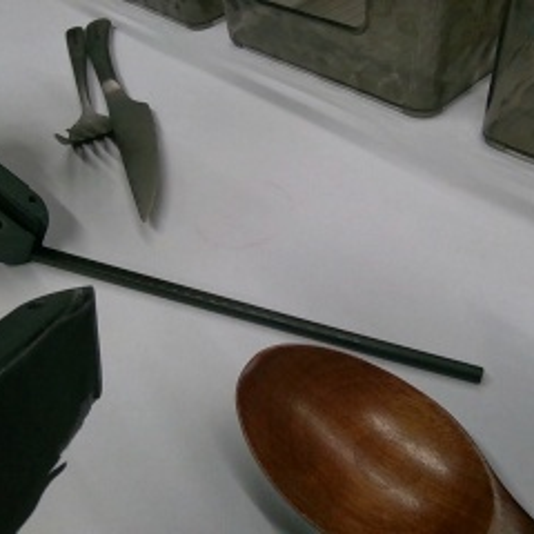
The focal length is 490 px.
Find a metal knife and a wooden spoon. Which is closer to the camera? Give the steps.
Metal knife: at (132, 114), depth ~ 24.6 cm
Wooden spoon: at (370, 459), depth ~ 10.9 cm
Comparison: 10.9 < 24.6
Closer: wooden spoon
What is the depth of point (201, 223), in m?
0.19
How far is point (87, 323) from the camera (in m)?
0.09
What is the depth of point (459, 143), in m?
0.20
